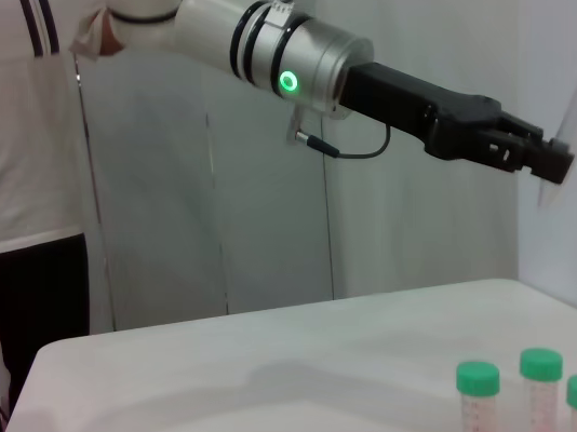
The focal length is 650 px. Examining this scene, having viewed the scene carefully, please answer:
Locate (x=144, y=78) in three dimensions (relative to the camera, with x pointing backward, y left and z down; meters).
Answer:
(-2.036, 0.444, -0.425)

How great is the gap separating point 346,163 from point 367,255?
27.3 cm

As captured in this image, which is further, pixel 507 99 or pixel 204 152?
pixel 204 152

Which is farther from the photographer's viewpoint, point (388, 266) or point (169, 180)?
point (169, 180)

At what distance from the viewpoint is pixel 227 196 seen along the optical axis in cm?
206.4

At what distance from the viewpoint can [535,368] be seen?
0.344 metres

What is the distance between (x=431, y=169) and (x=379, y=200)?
287 millimetres

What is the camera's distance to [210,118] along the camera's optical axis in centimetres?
203.0

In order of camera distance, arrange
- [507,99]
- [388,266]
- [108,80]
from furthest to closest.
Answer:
[108,80]
[388,266]
[507,99]

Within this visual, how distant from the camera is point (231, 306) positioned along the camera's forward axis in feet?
6.984

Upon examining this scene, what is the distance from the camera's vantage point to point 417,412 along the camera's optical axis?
56.8 centimetres

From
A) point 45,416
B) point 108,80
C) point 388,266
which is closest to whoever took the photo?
point 45,416

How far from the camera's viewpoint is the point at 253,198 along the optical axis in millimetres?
2057

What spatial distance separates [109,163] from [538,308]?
1.567 metres

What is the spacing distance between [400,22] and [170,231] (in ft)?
3.384

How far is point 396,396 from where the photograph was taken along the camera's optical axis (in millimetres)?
595

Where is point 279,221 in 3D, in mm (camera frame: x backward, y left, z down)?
(-2064, 29, 19)

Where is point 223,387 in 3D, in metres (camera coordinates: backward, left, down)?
(-0.630, 0.062, 0.163)

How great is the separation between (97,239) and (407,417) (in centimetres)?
172.2

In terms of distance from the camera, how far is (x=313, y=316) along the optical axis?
0.811 metres

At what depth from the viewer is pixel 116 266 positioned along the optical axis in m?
2.128

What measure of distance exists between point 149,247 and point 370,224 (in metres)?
0.781

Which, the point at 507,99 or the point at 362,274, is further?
the point at 362,274
